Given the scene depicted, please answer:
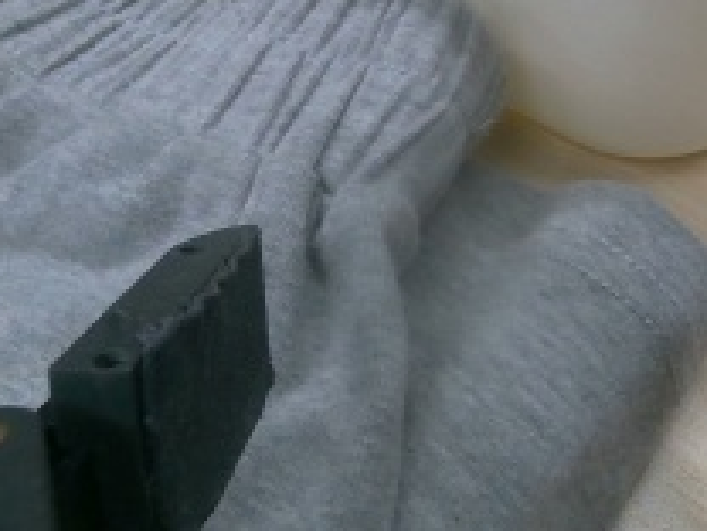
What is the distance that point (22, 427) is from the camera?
66mm

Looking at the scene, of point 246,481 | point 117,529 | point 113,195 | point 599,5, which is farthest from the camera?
point 113,195

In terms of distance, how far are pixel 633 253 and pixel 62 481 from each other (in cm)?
8.8

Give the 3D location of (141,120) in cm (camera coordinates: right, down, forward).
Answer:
(-4.2, -2.9, 15.3)

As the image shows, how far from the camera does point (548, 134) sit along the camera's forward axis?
0.171 m

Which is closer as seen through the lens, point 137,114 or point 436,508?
point 436,508

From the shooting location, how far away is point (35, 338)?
136 mm

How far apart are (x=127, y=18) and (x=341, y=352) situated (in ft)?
0.387

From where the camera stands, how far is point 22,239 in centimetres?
16.1

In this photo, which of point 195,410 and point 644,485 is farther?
point 644,485

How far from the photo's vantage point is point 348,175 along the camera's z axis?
128 millimetres

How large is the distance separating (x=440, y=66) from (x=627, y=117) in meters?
0.044

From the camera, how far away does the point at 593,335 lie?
11.2 centimetres

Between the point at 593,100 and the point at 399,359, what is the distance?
2.86 inches

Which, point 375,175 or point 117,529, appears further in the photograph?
point 375,175

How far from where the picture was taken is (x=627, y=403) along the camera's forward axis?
0.112 metres

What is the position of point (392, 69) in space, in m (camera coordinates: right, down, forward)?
(0.007, -0.036, 0.133)

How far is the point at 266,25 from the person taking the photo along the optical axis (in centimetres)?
15.4

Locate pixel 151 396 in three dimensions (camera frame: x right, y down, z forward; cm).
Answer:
(-1.7, 1.1, 6.6)

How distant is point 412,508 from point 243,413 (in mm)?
38

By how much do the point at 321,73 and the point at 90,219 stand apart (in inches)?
2.12

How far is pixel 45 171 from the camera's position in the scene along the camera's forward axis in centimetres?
15.8

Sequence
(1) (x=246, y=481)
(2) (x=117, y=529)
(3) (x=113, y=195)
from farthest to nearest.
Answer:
(3) (x=113, y=195) → (1) (x=246, y=481) → (2) (x=117, y=529)
